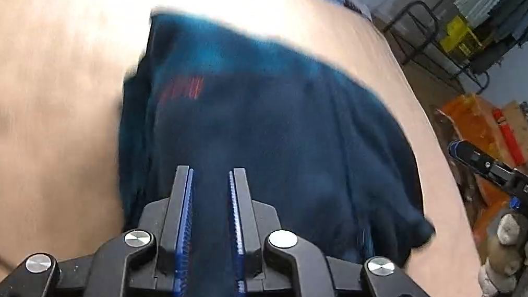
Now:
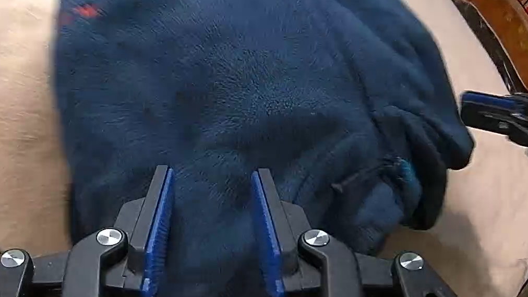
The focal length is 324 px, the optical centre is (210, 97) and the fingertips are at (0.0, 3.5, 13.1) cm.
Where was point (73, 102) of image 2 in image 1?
[142, 156]
